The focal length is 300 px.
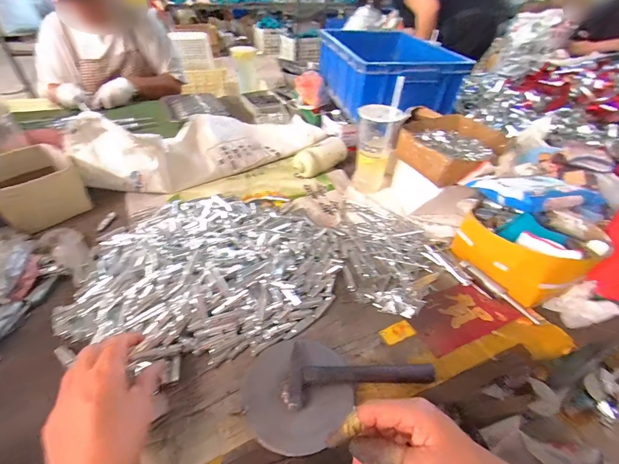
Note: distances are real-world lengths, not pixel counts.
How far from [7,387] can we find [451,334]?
1.921ft

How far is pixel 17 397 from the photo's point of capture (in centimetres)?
38.6

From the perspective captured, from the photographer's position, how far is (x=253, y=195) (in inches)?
27.29

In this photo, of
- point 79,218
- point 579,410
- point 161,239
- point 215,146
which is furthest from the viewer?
point 579,410

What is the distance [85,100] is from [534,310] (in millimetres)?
1406

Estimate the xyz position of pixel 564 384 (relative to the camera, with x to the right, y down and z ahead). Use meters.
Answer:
(0.670, 0.401, 0.792)

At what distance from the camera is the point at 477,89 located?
3.117 feet

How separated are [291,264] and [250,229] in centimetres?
10.6

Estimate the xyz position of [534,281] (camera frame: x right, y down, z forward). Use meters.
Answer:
(0.318, 0.070, 0.426)

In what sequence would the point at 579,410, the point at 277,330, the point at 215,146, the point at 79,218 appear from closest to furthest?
the point at 277,330 → the point at 79,218 → the point at 215,146 → the point at 579,410

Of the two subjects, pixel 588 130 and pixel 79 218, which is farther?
pixel 588 130

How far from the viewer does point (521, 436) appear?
741 mm

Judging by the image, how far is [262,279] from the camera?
1.412 feet

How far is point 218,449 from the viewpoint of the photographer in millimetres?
311

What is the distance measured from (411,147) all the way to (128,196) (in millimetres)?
618

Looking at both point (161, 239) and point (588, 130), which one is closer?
point (161, 239)

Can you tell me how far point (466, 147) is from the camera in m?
0.632

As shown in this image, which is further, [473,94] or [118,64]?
[118,64]

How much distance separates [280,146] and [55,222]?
53.5 centimetres

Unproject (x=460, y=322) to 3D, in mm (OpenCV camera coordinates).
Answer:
(213, 128, 426)

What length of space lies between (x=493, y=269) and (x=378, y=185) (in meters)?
0.345

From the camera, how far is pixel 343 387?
0.355m

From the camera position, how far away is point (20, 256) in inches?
18.52
